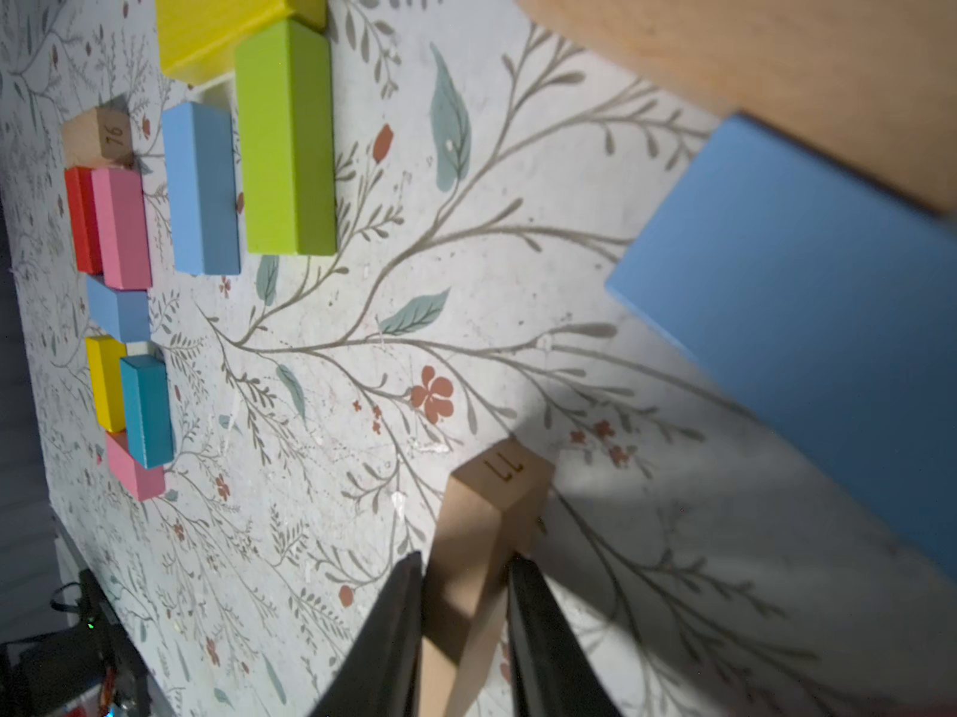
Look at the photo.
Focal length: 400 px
From the camera's view, the space between the pink block located at (119, 200) and the green block located at (282, 58) lies on which side of the pink block located at (119, 200), left or right?
Options: right | left
Answer:
right
For an observer way out past the green block located at (282, 58) and the pink block located at (119, 200), facing the camera, which would be the foreground object, the green block located at (282, 58) or the pink block located at (119, 200)?
Options: the pink block | the green block
Answer:
the pink block
If pixel size alone were used to judge real size, would that method underestimate or overestimate the pink block located at (119, 200) relative to the green block located at (282, 58)?
Options: overestimate | underestimate
Answer:
underestimate
If this photo were printed on clear film and viewed from the front, would the green block located at (282, 58) be on the right or left of the pink block located at (119, 200)?
Options: left | right
Answer:
right
For someone opposite the camera, to bring the yellow rectangular wooden block located at (107, 352) closer to the blue block located at (884, 342), should I say move it to your right or left?
Options: right | left
Answer:
left
Should someone behind the camera, looking the same way, grab the blue block located at (884, 342) with their left or right hand to avoid reaching across their body?
Options: left | right
Answer:
right
